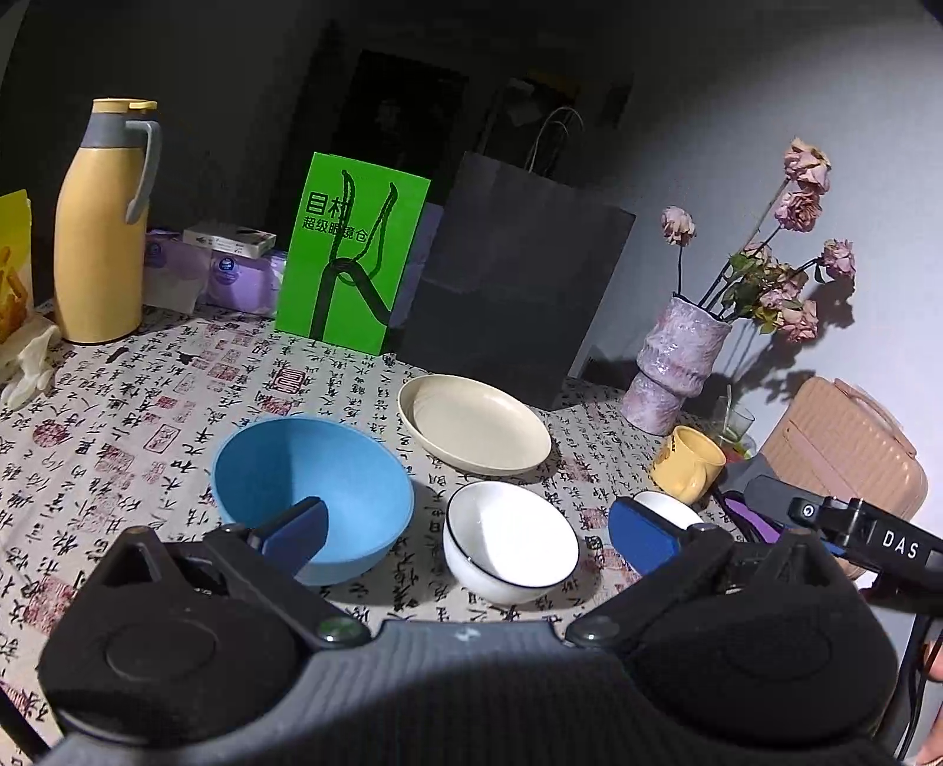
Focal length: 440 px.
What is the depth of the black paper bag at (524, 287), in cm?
63.8
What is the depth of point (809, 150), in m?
0.391
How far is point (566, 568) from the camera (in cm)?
33.3
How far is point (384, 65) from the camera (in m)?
3.486
